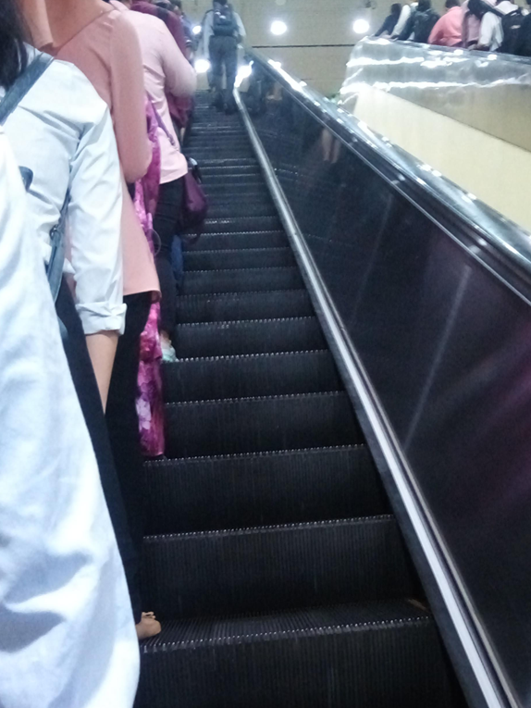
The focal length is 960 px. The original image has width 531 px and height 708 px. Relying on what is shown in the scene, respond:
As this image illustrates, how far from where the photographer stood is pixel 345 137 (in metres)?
4.96

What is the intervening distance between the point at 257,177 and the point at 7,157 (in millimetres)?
7746

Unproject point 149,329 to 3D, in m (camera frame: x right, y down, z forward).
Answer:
(-0.37, -0.07, 3.13)

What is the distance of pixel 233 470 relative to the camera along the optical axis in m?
3.18

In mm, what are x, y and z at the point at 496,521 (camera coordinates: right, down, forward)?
(524, 380, 2134)

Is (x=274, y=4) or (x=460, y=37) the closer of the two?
(x=460, y=37)

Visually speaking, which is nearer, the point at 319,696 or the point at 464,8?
the point at 319,696

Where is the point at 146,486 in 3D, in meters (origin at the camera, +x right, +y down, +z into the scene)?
(-0.39, 0.43, 3.16)

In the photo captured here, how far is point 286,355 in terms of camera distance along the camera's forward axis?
4.14 metres

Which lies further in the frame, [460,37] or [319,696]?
[460,37]

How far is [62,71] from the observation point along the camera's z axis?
5.95ft

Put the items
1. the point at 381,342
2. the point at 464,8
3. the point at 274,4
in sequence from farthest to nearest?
the point at 274,4, the point at 464,8, the point at 381,342

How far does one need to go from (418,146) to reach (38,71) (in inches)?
462

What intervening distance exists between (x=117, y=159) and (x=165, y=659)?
3.81 ft

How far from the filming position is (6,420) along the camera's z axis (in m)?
0.80

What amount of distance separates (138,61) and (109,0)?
1.24 metres

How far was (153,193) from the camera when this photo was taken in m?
3.25

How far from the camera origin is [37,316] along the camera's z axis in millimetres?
822

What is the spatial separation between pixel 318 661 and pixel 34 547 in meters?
1.66

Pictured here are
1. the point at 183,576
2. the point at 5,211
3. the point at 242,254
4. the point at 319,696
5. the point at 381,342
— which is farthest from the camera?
the point at 242,254

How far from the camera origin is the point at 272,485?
3.19 metres

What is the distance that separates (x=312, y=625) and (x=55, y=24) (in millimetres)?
1576

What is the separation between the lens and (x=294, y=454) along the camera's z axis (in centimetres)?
316
